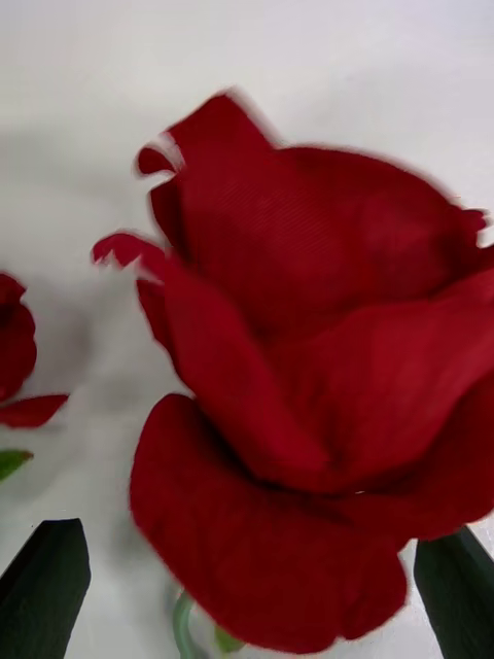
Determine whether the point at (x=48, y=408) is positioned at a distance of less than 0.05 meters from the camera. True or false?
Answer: False
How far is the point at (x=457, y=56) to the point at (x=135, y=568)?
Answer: 169 millimeters
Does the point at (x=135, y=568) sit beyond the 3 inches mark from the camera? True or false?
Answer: True
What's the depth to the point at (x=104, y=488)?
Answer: 117 millimeters
